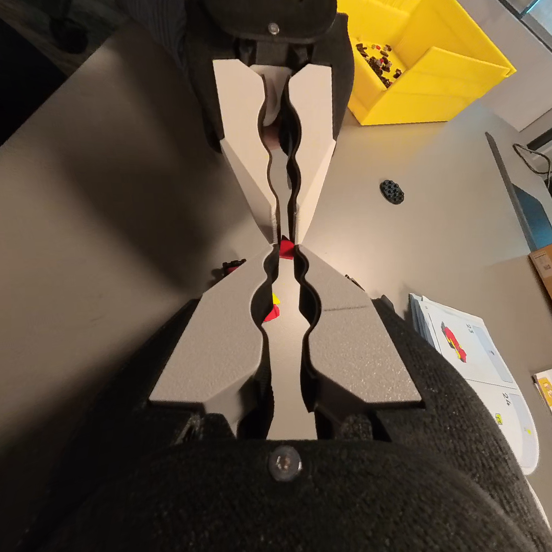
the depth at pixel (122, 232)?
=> The depth is 17.1 cm.
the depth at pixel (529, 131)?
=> The depth is 260.0 cm.
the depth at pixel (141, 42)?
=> The depth is 24.1 cm.
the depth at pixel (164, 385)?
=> The depth is 7.0 cm.
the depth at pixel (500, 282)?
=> The depth is 33.0 cm.
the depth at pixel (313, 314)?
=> The depth is 10.3 cm.
